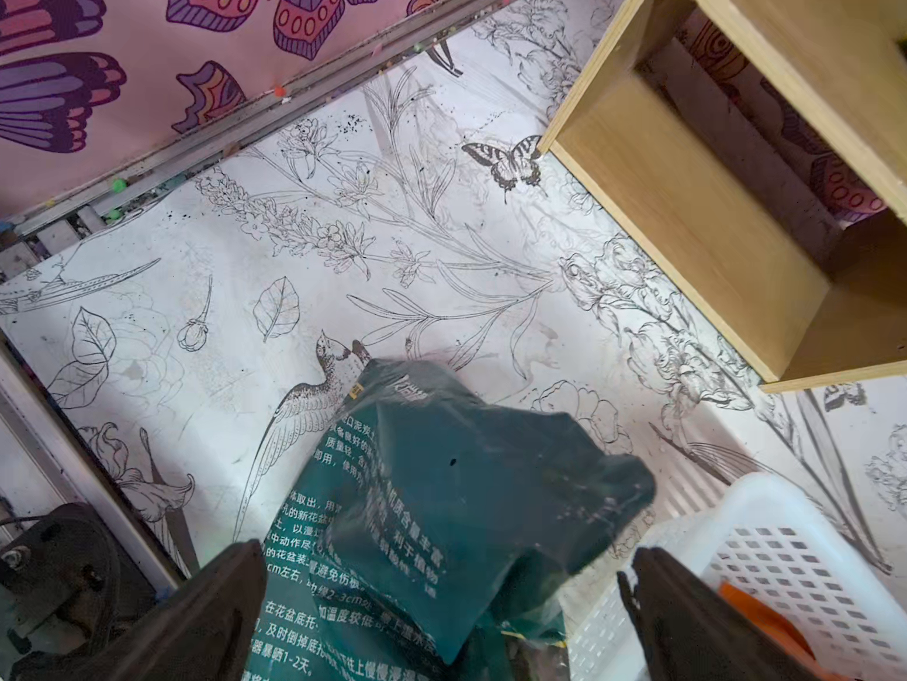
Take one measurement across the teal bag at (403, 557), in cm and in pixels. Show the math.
True size ~ 13.4 cm
Opposite edges: (292, 489), (543, 643)
Size in the image = sqrt((543 - 292)**2 + (643 - 489)**2) = 294 px
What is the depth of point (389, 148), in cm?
35.9
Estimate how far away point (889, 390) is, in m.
0.418
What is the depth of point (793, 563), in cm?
25.5
